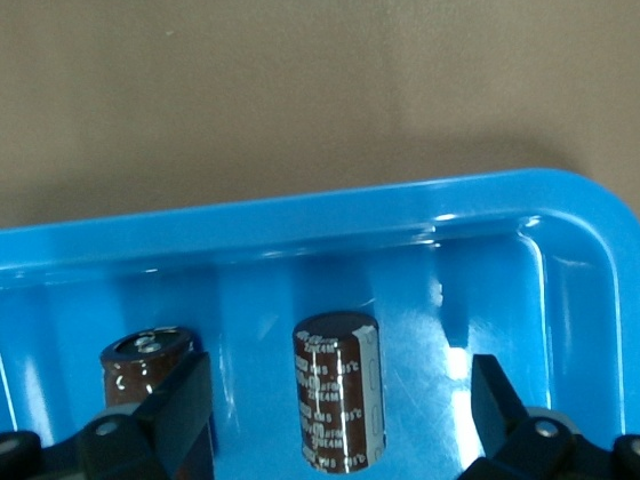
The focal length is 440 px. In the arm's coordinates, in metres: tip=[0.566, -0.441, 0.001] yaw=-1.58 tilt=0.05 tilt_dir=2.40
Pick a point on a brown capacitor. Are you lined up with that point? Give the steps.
Brown capacitor: at (340, 390)
Spot straight below the gripper: (341, 378)
Offset right in the image: about 0.002 m
Offset up in the image: about 0.007 m, ignoring height (the point only appears below the landing spot because of the viewpoint)
Image right, in the arm's axes = (cos(yaw), sin(yaw)) = (cos(-1.58), sin(-1.58)) = (-0.009, -1.000)
Image up, in the arm's axes = (-sin(yaw), cos(yaw)) = (1.000, -0.009)
Move = offset right * image right + offset up * image up = 0.002 * (-0.009, -1.000) + 0.007 * (1.000, -0.009) = (0.007, -0.002) m
New position = tip + move = (0.566, -0.441) + (0.007, -0.002) = (0.573, -0.443) m
Length of the move = sqrt(0.007^2 + (-0.002)^2) = 0.007 m
Lined up (within 0.02 m)? 0.007 < 0.02, so yes
